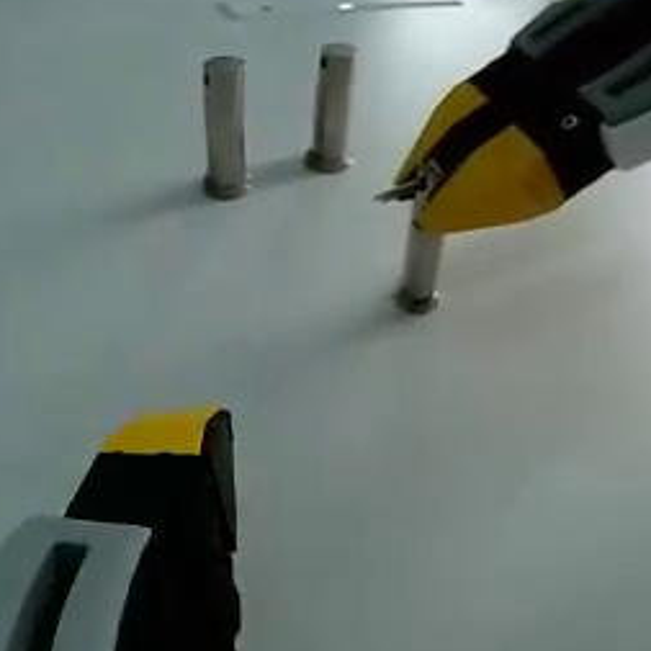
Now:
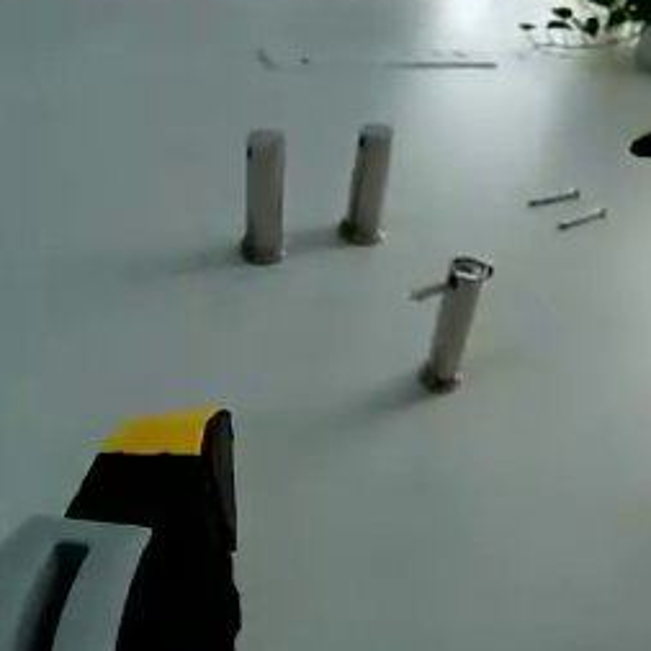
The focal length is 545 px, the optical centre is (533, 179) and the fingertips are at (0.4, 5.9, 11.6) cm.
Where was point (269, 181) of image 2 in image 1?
[229, 110]
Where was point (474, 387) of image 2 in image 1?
[453, 304]
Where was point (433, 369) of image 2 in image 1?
[409, 290]
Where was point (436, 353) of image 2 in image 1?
[410, 274]
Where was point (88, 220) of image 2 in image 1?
[49, 176]
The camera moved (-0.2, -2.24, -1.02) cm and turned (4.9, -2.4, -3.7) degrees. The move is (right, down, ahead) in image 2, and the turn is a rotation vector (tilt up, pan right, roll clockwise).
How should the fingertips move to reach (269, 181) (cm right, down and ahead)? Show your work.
Same point in image 1: (229, 110)
Lens distortion: too large to triangulate
Depth by eye ≈ 23.3 cm
Right of the camera ≈ -12.3 cm
Down from the camera ≈ 0.1 cm
From the fingertips = (right, down, depth) − fingertips = (-12.3, 0.1, 23.3) − (0.4, 5.9, 11.6) = (-12.7, -5.8, 11.7) cm
Would the fingertips close on that exact spot? no
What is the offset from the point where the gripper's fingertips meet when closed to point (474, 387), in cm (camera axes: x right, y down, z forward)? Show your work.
Same point in image 1: (453, 304)
Lens distortion: too large to triangulate
Depth by eye ≈ 22.7 cm
Right of the camera ≈ -2.6 cm
Down from the camera ≈ 9.2 cm
From the fingertips = (right, down, depth) − fingertips = (-2.6, 9.2, 22.7) − (0.4, 5.9, 11.6) = (-3.0, 3.3, 11.1) cm
Would the fingertips close on that exact spot? no
